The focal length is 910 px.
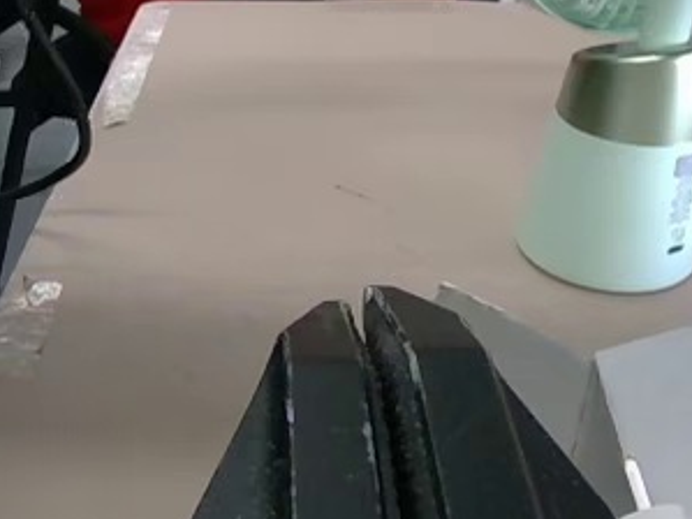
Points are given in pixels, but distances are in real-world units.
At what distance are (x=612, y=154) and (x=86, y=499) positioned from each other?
0.245m

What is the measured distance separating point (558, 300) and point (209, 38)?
361mm

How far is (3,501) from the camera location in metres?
0.288

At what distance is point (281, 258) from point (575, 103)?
0.470 feet

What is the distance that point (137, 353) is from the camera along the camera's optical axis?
35.3 cm

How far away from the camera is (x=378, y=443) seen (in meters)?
0.072

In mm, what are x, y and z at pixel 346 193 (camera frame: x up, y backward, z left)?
(33, -461, 1)

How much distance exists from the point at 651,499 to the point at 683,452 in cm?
1.4

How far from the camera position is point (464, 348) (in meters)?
0.079

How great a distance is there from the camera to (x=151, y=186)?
46.4 cm

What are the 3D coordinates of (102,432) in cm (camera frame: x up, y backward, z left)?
(-6.0, -31.6, 8.5)

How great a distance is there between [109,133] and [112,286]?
155 millimetres

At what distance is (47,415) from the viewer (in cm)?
32.1

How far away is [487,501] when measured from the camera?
6.6 centimetres

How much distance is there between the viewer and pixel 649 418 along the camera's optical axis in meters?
0.208

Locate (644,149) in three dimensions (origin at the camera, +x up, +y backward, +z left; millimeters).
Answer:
(45, -377, -120)

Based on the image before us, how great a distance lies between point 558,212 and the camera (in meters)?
0.402

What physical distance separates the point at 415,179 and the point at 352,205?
1.64 inches
